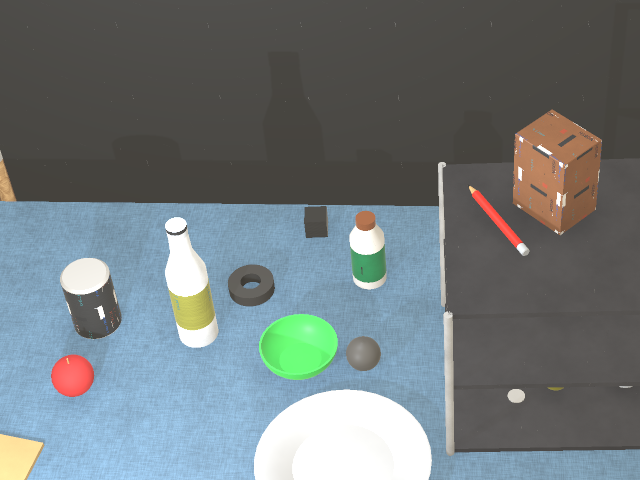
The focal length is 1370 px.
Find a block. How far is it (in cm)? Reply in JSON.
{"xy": [316, 221], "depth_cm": 217.7}
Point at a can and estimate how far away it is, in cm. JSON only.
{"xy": [91, 298], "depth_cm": 201.7}
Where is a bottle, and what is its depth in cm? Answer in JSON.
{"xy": [367, 252], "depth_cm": 205.5}
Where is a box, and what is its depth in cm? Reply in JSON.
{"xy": [556, 171], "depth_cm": 169.7}
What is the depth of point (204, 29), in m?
2.222
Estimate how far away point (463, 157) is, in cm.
236.7
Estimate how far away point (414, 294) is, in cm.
209.9
